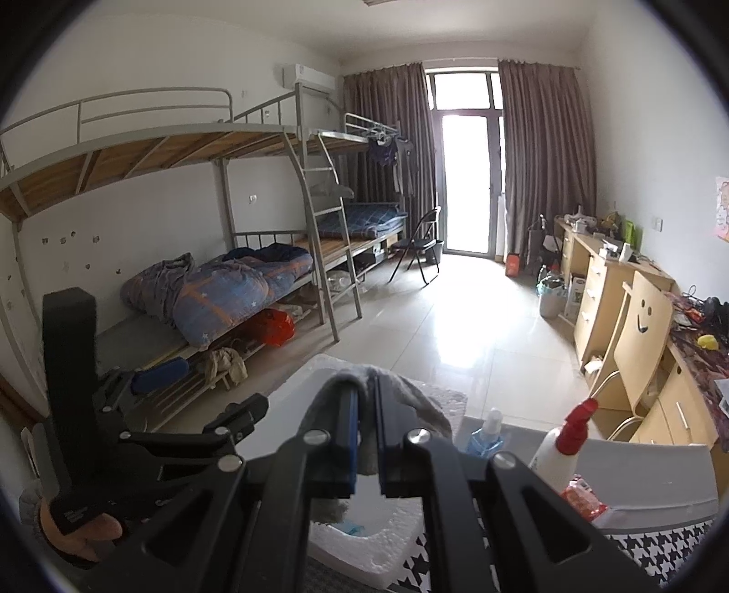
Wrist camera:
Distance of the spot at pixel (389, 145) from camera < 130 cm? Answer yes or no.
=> no
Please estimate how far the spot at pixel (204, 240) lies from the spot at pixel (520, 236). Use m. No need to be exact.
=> approximately 3.31 m
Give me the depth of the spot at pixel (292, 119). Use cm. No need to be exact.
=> approximately 247 cm
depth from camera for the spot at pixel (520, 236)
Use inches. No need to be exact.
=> approximately 112 in
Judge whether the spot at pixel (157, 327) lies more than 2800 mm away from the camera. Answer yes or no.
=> no
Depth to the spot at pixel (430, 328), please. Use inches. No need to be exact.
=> approximately 81 in
